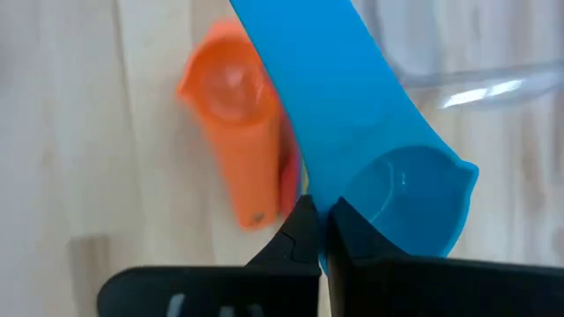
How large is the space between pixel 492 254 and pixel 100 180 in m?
0.345

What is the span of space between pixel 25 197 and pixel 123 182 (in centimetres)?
5.3

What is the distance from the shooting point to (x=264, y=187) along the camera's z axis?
0.660 feet

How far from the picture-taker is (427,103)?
0.823ft

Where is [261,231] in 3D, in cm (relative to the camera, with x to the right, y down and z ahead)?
(-1.7, 5.3, 21.1)

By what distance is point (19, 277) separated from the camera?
0.169 m

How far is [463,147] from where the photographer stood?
26.4cm

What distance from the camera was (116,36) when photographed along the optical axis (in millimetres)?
181

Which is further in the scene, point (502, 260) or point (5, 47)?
point (502, 260)

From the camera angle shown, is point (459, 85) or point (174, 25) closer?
point (174, 25)

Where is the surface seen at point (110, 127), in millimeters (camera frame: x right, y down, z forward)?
(-111, -20, 181)

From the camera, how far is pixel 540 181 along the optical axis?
0.294 meters

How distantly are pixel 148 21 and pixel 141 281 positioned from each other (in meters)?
0.198

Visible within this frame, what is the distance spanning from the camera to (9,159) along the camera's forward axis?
16.6 cm

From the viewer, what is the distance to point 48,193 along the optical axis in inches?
6.78

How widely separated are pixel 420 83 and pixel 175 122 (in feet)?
0.672

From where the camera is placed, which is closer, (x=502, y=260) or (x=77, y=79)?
(x=77, y=79)

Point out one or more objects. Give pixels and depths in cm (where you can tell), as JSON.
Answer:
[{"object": "bowl", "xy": [410, 198]}, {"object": "orange cup", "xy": [234, 114], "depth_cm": 19.2}, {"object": "flat handle", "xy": [307, 79]}]
